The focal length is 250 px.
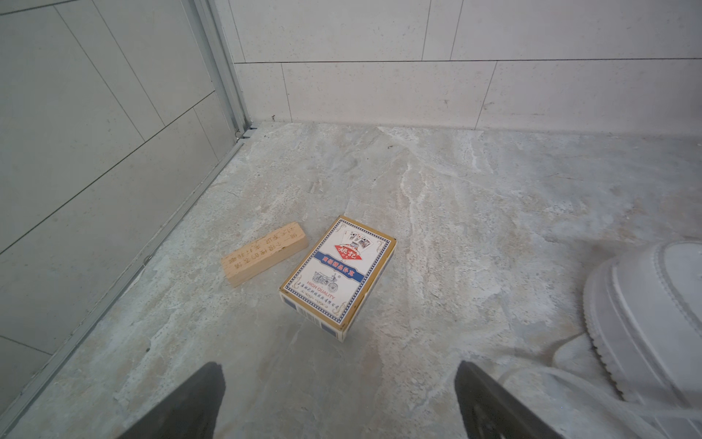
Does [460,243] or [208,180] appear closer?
[460,243]

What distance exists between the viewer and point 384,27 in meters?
0.329

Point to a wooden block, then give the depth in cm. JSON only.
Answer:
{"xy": [264, 252], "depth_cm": 21.9}

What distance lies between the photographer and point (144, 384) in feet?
0.546

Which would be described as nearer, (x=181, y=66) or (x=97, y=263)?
(x=97, y=263)

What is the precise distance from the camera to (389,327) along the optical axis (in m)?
0.178

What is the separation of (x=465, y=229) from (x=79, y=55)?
0.386 metres

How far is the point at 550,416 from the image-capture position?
13.9 cm

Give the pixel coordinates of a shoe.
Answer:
(646, 303)

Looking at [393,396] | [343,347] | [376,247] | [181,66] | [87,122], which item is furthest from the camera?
[181,66]

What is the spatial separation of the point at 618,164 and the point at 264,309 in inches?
15.89

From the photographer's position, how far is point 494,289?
19.0cm

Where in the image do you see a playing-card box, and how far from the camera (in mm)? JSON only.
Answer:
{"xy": [338, 277], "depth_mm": 190}

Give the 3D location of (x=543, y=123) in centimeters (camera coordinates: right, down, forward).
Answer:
(28.7, -14.2, 34.6)

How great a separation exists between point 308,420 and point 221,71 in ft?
1.442

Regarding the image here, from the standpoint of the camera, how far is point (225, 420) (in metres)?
0.150

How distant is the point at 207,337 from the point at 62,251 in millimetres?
164

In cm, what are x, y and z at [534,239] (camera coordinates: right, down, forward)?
(17.1, 0.7, 21.7)

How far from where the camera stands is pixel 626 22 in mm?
288

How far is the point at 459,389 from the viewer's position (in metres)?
0.089
